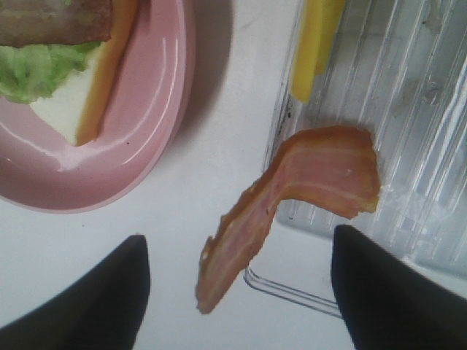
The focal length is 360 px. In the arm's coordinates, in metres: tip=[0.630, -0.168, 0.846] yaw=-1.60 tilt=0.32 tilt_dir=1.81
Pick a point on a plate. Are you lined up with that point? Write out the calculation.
Plate: at (47, 175)
Going straight down, the gripper lands at: (246, 228)
Error right in the picture ~ -0.153 m
Error up in the picture ~ -0.036 m (measured in the arm's xy plane; from this camera angle, the point appears above the landing spot)
Picture right, in the arm's axes = (cos(yaw), sin(yaw)) = (cos(-1.60), sin(-1.60)) = (-0.029, -1.000)
Picture up, in the arm's axes = (-sin(yaw), cos(yaw)) = (1.000, -0.029)
Move = error right * picture right + error up * picture up = -0.153 * (-0.029, -1.000) + (-0.036) * (1.000, -0.029) = (-0.032, 0.154) m
Target = tip + move = (0.630, -0.168) + (-0.032, 0.154) = (0.598, -0.014) m
Length of the move = sqrt((-0.032)**2 + 0.154**2) = 0.157 m
Lined up (within 0.02 m)? 0.157 >= 0.02, so no
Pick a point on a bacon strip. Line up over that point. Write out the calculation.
Bacon strip: at (323, 167)
Going straight down, the gripper lands at: (246, 228)
Error right in the picture ~ 0.023 m
Error up in the picture ~ -0.005 m (measured in the arm's xy plane; from this camera angle, the point appears above the landing spot)
Picture right, in the arm's axes = (cos(yaw), sin(yaw)) = (cos(-1.60), sin(-1.60)) = (-0.029, -1.000)
Picture up, in the arm's axes = (-sin(yaw), cos(yaw)) = (1.000, -0.029)
Move = error right * picture right + error up * picture up = 0.023 * (-0.029, -1.000) + (-0.005) * (1.000, -0.029) = (-0.006, -0.023) m
Target = tip + move = (0.630, -0.168) + (-0.006, -0.023) = (0.624, -0.191) m
Length of the move = sqrt((-0.006)**2 + (-0.023)**2) = 0.024 m
Already lined up (within 0.02 m)? 0.024 >= 0.02, so no
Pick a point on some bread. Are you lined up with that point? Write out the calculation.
Bread: at (74, 111)
Going straight down, the gripper lands at: (246, 228)
Error right in the picture ~ -0.117 m
Error up in the picture ~ 0.015 m
Picture right, in the arm's axes = (cos(yaw), sin(yaw)) = (cos(-1.60), sin(-1.60)) = (-0.029, -1.000)
Picture up, in the arm's axes = (-sin(yaw), cos(yaw)) = (1.000, -0.029)
Move = error right * picture right + error up * picture up = -0.117 * (-0.029, -1.000) + 0.015 * (1.000, -0.029) = (0.018, 0.117) m
Target = tip + move = (0.630, -0.168) + (0.018, 0.117) = (0.648, -0.051) m
Length of the move = sqrt(0.018**2 + 0.117**2) = 0.118 m
Lined up (within 0.02 m)? 0.118 >= 0.02, so no
